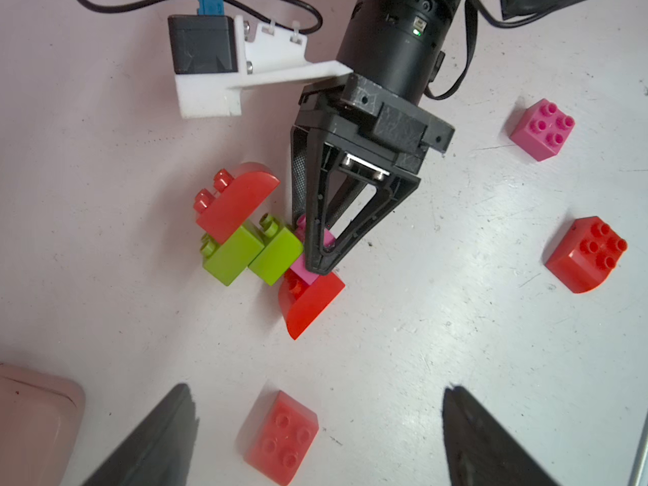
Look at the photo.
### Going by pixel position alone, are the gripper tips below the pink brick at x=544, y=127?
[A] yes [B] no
[A] yes

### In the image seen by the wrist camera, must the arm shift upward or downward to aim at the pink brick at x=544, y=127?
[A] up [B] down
[A] up

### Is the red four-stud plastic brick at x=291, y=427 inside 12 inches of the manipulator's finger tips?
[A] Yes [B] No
[A] Yes

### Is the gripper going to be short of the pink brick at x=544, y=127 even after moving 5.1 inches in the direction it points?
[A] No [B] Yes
[B] Yes

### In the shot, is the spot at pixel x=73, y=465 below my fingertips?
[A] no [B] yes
[B] yes

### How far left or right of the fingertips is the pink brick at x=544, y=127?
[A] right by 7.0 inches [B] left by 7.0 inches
[A] right by 7.0 inches

